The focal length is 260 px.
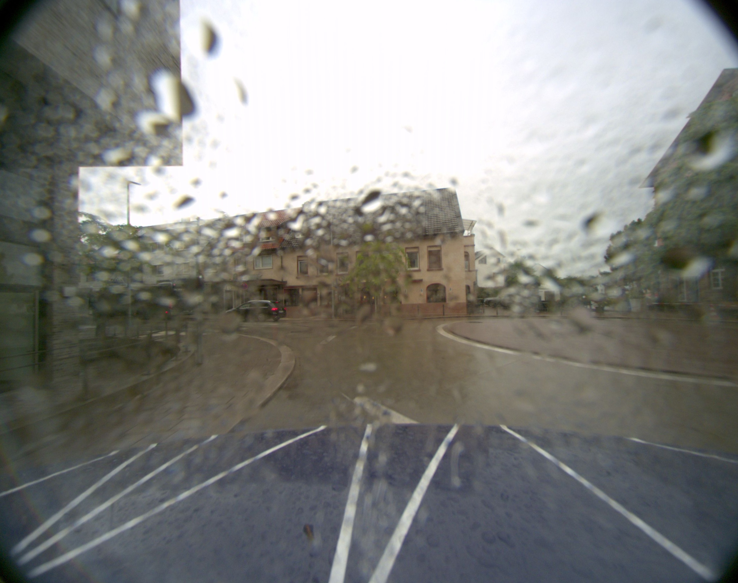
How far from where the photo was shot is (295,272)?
2434cm

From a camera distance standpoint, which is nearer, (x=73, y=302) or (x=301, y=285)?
(x=73, y=302)

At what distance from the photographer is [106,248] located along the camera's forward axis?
1129 centimetres

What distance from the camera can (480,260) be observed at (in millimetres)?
44323

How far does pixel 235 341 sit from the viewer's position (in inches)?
367

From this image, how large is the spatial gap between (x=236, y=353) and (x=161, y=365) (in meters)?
2.64

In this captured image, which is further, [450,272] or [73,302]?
[450,272]

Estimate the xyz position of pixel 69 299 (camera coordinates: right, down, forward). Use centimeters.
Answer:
(-831, 15, 714)

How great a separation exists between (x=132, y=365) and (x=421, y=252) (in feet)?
61.4

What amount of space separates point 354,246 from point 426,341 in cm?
1603

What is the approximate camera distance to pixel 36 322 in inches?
260

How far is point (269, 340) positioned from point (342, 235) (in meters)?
15.6

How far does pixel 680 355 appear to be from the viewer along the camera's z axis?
20.4ft

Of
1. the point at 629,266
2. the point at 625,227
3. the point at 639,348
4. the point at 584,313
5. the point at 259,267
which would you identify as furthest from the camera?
the point at 625,227

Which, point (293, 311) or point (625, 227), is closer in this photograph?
point (293, 311)

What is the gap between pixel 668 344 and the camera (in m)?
7.55

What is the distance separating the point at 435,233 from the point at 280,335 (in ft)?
49.6

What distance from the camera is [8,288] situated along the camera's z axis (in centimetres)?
680

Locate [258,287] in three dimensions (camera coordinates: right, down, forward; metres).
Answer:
(-10.64, -0.69, 24.63)

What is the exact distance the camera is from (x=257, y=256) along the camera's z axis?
25.6 meters

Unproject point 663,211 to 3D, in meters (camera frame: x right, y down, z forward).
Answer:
(17.94, -5.05, 15.85)

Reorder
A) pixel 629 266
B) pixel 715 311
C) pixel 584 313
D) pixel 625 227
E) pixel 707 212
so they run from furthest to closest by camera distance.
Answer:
pixel 625 227 → pixel 629 266 → pixel 584 313 → pixel 707 212 → pixel 715 311

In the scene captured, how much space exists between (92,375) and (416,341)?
9.98m
